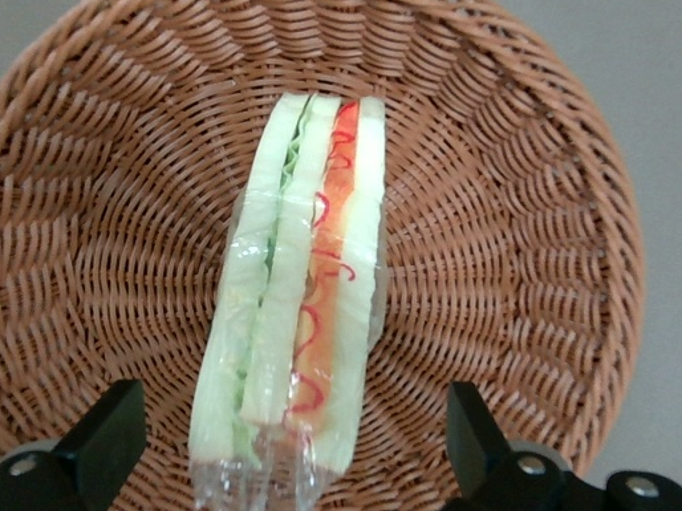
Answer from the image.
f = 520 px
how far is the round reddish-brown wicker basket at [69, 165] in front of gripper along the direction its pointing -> 80 millimetres
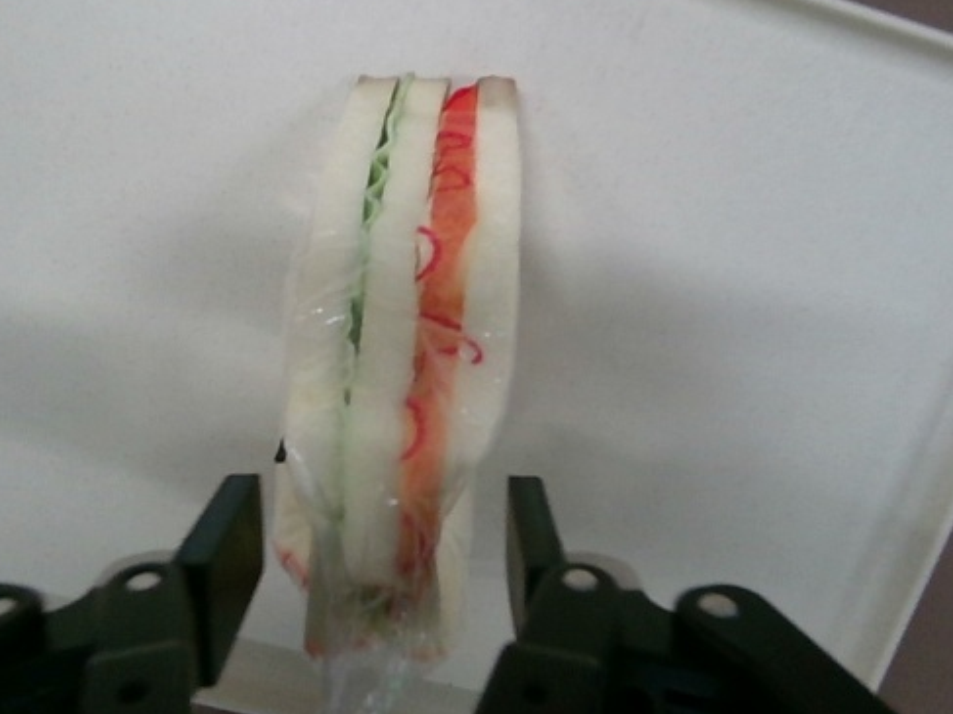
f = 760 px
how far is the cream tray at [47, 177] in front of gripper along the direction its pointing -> 74 millimetres
